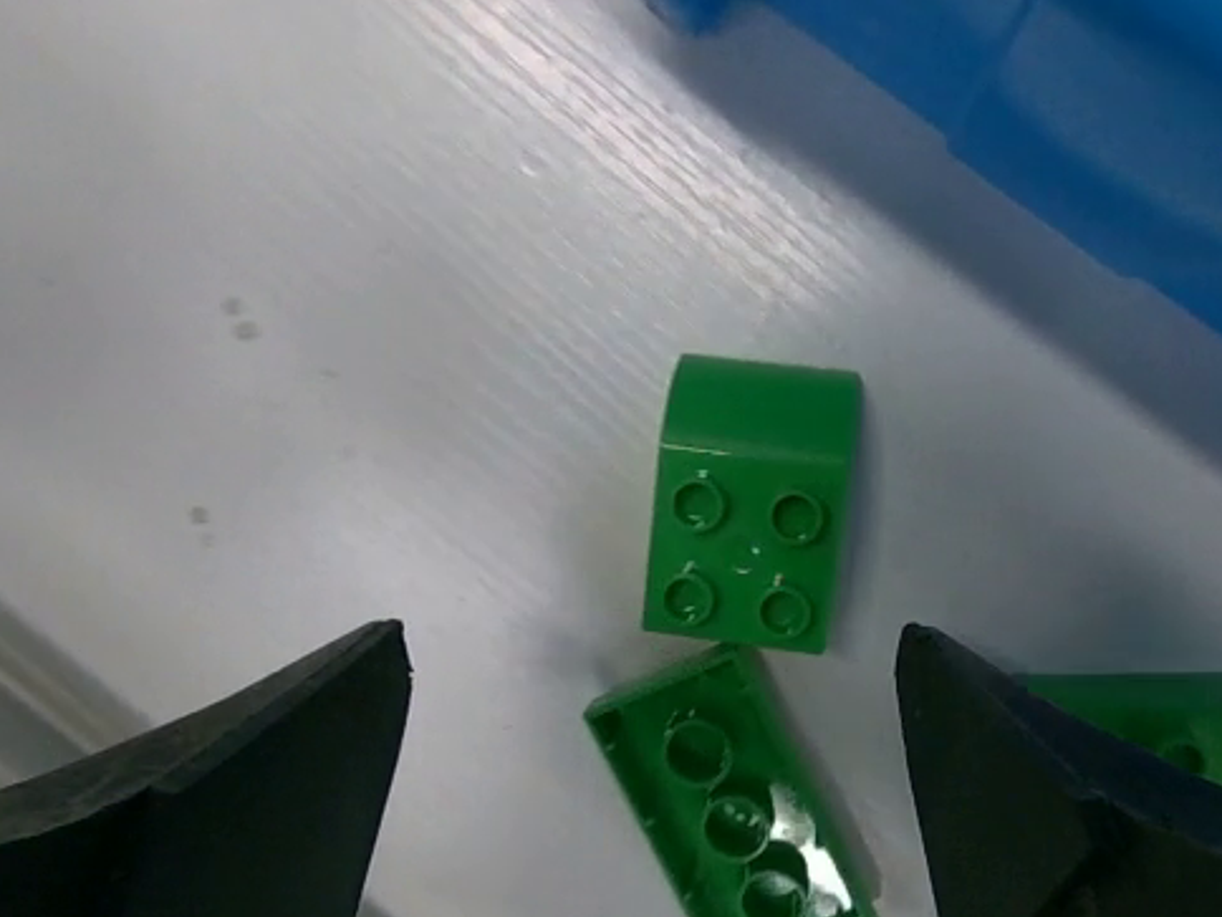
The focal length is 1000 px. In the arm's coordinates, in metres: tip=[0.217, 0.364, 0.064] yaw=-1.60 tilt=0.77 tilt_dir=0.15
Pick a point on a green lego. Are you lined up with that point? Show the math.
Green lego: pixel (700, 756)
Going straight down, the gripper lands at: (672, 623)
Error right in the image ≈ 0.003 m
Error up in the image ≈ -0.029 m
Image right, in the arm's axes = (cos(yaw), sin(yaw)) = (cos(-1.60), sin(-1.60)) = (-0.029, -1.000)
Image up, in the arm's axes = (-sin(yaw), cos(yaw)) = (1.000, -0.029)
Move = error right × image right + error up × image up = 0.003 × (-0.029, -1.000) + (-0.029) × (1.000, -0.029) = (-0.029, -0.002) m
Target = tip + move = (0.217, 0.364) + (-0.029, -0.002) = (0.188, 0.362) m
Length of the move = √((-0.029)² + (-0.002)²) = 0.029 m
Lined up (within 0.02 m)? 0.029 ≥ 0.02, so no
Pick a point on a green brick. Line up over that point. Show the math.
Green brick: pixel (1210, 726)
Going straight down, the gripper lands at: (672, 623)
Error right in the image ≈ 0.088 m
Error up in the image ≈ -0.015 m
Image right, in the arm's axes = (cos(yaw), sin(yaw)) = (cos(-1.60), sin(-1.60)) = (-0.029, -1.000)
Image up, in the arm's axes = (-sin(yaw), cos(yaw)) = (1.000, -0.029)
Move = error right × image right + error up × image up = 0.088 × (-0.029, -1.000) + (-0.015) × (1.000, -0.029) = (-0.018, -0.088) m
Target = tip + move = (0.217, 0.364) + (-0.018, -0.088) = (0.199, 0.276) m
Length of the move = √((-0.018)² + (-0.088)²) = 0.090 m
Lined up to begin with (within 0.02 m)? 0.090 ≥ 0.02, so no
